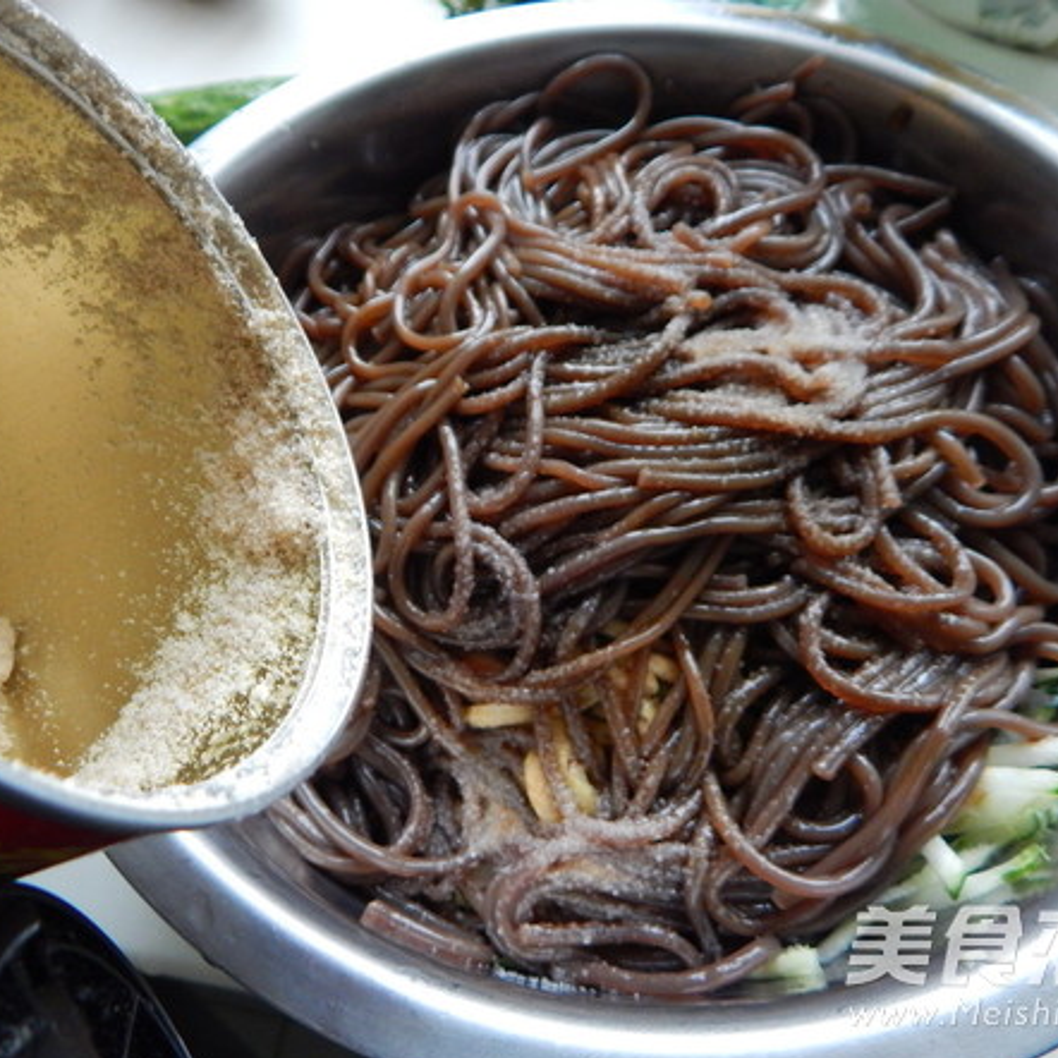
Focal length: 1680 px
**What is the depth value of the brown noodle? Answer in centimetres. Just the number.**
33.3

